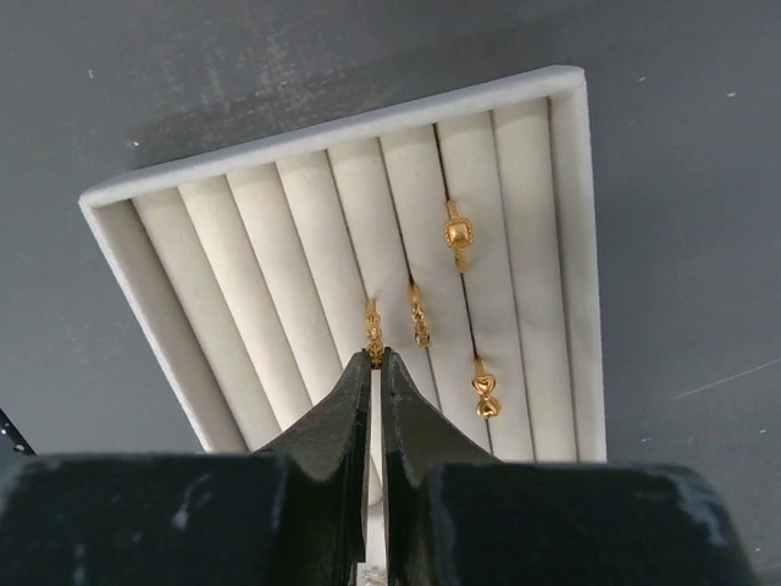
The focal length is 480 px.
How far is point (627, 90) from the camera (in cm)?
13.9
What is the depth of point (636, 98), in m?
0.14
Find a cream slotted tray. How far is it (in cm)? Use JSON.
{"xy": [248, 253], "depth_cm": 14.6}
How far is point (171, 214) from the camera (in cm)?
14.0
